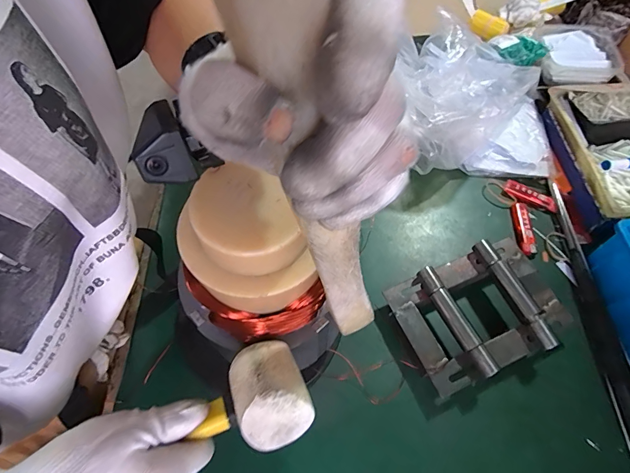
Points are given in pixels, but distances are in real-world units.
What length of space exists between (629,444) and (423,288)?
0.273 m

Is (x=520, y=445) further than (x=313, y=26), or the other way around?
(x=520, y=445)

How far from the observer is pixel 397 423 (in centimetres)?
42.0

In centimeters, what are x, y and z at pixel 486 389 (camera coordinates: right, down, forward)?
(19.8, 17.7, 43.6)

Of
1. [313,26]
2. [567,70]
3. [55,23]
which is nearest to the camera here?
[313,26]

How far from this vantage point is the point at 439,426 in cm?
42.1

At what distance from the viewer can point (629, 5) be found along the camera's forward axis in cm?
74.4

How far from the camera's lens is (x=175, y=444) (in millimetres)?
242

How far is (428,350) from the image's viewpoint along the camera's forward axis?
43.2 cm

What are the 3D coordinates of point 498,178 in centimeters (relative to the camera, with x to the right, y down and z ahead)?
(29.0, -9.2, 59.7)

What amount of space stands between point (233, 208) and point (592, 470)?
0.466 metres

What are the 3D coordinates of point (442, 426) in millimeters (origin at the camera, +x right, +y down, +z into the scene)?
(143, 212, 421)

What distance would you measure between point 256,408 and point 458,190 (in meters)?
0.473

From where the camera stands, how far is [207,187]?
26.1cm

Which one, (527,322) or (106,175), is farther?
(527,322)

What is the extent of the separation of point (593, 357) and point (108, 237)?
0.534 meters

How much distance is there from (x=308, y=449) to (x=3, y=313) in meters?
0.325

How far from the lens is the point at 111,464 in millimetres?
208

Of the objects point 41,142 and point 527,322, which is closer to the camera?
point 41,142

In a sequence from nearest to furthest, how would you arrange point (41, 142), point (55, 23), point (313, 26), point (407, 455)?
point (313, 26) < point (41, 142) < point (55, 23) < point (407, 455)

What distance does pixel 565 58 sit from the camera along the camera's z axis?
0.698m

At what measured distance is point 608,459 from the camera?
407 mm

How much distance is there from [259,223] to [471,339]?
0.298 meters
